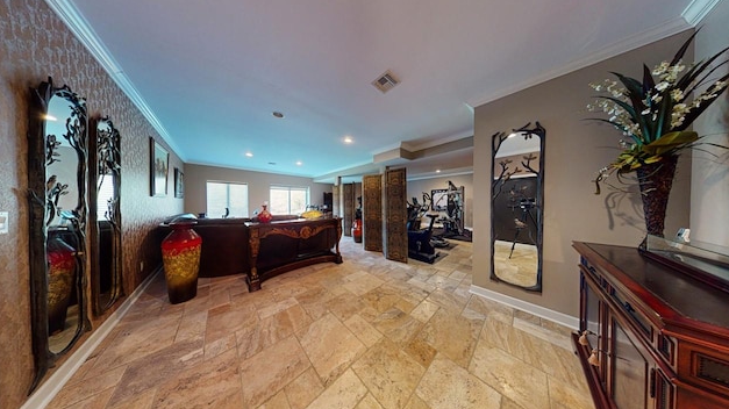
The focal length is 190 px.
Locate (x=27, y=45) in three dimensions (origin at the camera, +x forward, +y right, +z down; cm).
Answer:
(115, -198, -93)

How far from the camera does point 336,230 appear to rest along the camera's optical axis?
379 centimetres

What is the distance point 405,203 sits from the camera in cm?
388

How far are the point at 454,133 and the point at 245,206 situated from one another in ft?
22.1

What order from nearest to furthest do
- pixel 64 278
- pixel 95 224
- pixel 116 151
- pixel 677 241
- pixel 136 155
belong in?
1. pixel 677 241
2. pixel 64 278
3. pixel 95 224
4. pixel 116 151
5. pixel 136 155

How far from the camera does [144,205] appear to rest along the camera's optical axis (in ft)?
8.74

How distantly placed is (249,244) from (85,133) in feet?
5.74

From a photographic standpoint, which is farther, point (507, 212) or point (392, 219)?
point (392, 219)

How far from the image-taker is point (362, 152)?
14.8 ft

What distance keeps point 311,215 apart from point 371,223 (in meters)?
1.55

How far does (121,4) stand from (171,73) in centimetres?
74

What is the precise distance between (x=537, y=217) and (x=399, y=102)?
207 centimetres

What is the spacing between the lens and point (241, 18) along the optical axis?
1.39 meters

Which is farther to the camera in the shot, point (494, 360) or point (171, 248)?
point (171, 248)

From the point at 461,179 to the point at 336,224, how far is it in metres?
4.09

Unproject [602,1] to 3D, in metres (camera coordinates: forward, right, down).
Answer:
(1.29, 1.60, -1.36)

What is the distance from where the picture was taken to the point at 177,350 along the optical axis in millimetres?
1573

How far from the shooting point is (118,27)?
57.6 inches

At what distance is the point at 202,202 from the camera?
19.8 feet

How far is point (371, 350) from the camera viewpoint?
5.24ft

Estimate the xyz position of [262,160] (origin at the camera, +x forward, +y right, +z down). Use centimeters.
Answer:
(556, -292, -125)

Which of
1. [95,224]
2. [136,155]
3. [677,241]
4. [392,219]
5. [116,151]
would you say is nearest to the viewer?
[677,241]

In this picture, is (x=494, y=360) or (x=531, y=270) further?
(x=531, y=270)
